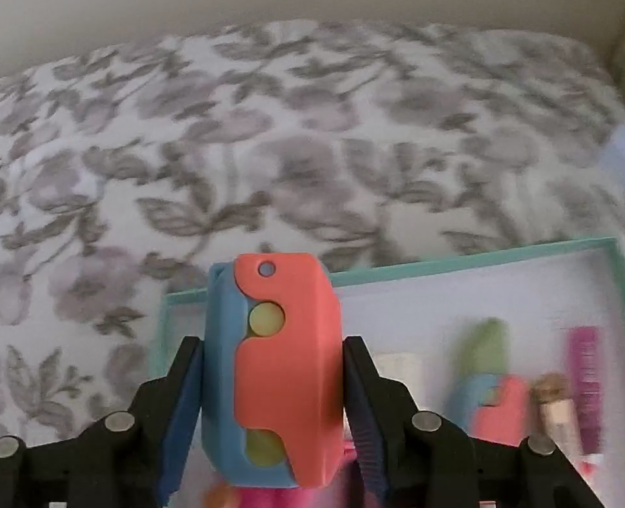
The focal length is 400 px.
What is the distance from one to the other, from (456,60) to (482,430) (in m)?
0.304

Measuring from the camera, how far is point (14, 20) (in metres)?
0.325

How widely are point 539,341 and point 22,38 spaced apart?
24.27 inches

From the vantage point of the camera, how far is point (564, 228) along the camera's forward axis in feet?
0.796

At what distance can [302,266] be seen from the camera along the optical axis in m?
0.108

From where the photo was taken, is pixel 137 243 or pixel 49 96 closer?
pixel 137 243

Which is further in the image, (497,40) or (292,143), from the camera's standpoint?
(497,40)

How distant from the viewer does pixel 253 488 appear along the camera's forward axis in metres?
0.152

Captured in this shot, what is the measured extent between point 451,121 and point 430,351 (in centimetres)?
17.8

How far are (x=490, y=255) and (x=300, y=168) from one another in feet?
0.445

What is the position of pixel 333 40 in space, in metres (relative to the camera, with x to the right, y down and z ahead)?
(0.024, -0.198, 0.334)

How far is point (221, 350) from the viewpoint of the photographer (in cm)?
10.4

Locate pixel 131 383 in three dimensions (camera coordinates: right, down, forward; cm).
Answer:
(-10.7, 7.9, 21.2)

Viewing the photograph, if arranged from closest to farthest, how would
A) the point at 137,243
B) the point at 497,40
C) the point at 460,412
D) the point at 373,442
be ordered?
1. the point at 373,442
2. the point at 460,412
3. the point at 137,243
4. the point at 497,40

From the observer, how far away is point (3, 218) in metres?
0.268

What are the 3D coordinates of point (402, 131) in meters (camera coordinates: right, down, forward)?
(0.069, -0.090, 0.282)

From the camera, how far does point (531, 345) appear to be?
0.683 feet

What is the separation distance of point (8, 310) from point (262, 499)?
0.761ft

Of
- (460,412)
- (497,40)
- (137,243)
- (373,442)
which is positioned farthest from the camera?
(497,40)

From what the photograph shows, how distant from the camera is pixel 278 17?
0.369m

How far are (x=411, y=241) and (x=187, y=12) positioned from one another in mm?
337

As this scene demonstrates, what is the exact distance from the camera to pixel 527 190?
25.5 centimetres

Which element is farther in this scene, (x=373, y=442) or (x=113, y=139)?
(x=113, y=139)
